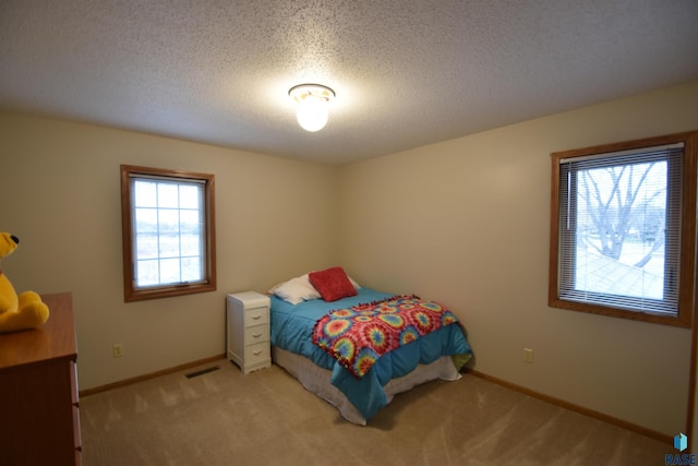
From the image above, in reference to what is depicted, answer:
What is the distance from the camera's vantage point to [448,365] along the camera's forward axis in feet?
9.78

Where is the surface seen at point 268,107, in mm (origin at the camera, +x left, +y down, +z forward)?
(597, -934, 2289)

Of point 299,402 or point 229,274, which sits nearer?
point 299,402

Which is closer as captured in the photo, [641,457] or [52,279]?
[641,457]

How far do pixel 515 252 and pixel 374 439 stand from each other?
1.90 meters

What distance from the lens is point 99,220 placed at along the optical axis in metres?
2.71

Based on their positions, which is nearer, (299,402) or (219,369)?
(299,402)

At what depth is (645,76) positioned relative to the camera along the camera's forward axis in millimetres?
1854

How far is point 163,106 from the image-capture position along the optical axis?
88.8 inches

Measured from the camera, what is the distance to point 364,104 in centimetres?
226

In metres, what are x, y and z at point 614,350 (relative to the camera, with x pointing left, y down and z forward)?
(-1.93, 0.85, 2.23)

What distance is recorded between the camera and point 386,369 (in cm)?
237

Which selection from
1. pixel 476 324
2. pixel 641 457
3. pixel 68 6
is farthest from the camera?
pixel 476 324

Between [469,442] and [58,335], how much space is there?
2.35 metres

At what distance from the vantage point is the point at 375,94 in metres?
2.09

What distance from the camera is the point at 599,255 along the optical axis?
7.55 feet

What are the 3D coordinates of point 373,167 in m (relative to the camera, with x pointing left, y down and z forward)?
(-0.32, -0.85, 4.00)

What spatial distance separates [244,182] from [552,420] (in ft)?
11.8

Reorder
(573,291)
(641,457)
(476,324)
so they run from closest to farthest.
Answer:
(641,457) → (573,291) → (476,324)

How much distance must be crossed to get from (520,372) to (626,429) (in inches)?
28.2

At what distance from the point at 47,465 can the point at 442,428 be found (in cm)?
216

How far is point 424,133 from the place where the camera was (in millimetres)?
2980

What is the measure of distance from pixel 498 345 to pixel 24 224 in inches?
162
